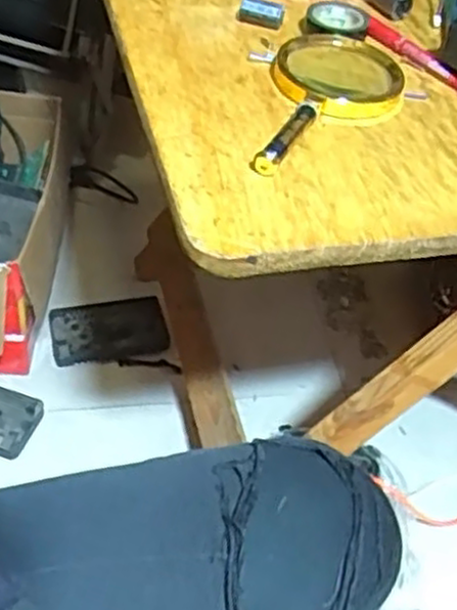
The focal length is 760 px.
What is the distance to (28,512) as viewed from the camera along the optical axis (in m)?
0.40

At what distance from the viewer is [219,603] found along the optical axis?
38.1cm

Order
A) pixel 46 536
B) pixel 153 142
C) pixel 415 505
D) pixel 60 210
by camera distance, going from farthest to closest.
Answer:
pixel 60 210, pixel 415 505, pixel 153 142, pixel 46 536

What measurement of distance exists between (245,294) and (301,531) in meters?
0.72

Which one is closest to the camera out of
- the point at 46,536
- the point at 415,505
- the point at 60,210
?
the point at 46,536

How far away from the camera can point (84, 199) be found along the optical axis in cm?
125.1

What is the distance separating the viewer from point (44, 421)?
3.188ft

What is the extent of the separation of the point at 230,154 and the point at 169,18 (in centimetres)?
17.3

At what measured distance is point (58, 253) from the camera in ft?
3.41

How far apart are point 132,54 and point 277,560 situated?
35.1 centimetres

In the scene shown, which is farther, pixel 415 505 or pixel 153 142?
pixel 415 505

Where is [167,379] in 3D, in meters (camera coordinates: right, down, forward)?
(-0.083, 0.100, 1.033)

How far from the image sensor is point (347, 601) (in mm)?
402

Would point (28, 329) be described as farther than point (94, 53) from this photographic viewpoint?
No

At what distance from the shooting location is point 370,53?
0.55m

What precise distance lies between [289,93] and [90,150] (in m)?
0.75

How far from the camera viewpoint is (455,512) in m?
0.93

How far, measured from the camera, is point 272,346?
109.7cm

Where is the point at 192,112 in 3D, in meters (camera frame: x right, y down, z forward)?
(-0.024, -0.127, 0.499)

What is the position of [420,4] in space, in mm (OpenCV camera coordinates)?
(160, -250, 628)

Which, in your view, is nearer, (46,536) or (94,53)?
(46,536)

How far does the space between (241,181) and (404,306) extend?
0.70m

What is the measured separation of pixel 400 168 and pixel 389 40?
0.15 meters
